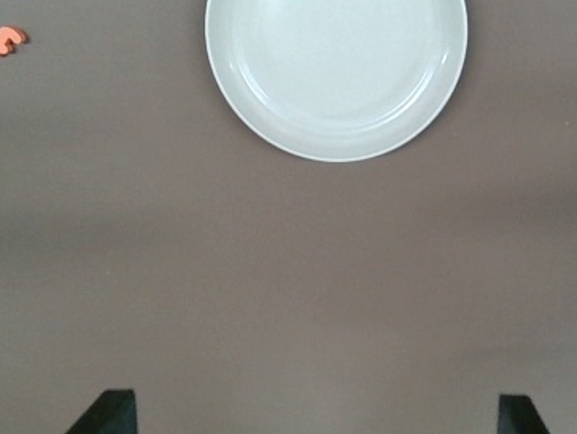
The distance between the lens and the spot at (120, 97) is twenty inches.
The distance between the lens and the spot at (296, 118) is twenty inches.
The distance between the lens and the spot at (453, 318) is twenty-two inches.
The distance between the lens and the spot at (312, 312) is twenty-three inches.
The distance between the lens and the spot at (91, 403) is twenty-five inches.
